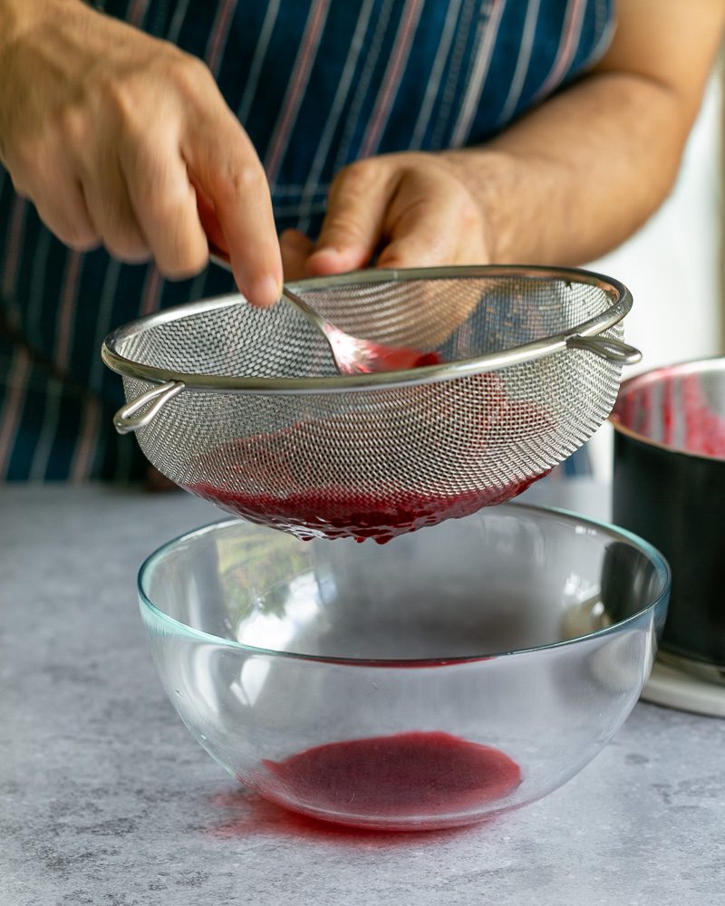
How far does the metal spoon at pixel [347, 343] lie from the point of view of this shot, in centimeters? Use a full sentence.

The distance from the camera to the metal spoon at pixel [347, 343] is 82.8 centimeters.

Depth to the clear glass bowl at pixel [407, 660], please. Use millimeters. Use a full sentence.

The range from the camera to the clear glass bowl at pixel [407, 660] is 640 millimeters.

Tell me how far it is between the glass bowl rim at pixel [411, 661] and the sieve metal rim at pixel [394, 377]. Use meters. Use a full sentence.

Between the glass bowl rim at pixel [411, 661] and the sieve metal rim at pixel [394, 377], the distance is 0.103 meters.

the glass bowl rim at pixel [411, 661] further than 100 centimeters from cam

nope

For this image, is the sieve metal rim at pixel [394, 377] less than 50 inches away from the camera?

yep

